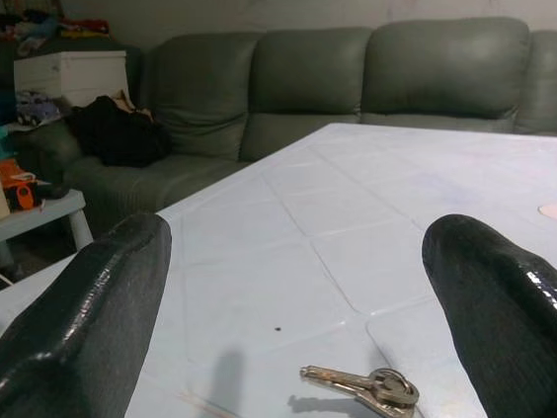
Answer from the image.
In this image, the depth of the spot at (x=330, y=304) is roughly 27.2 centimetres.
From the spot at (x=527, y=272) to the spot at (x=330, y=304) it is 20.9 centimetres.
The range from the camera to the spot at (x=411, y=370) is 21.4 centimetres.
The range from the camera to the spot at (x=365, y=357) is 22.4 centimetres.
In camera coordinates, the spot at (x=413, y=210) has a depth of 42.3 centimetres.
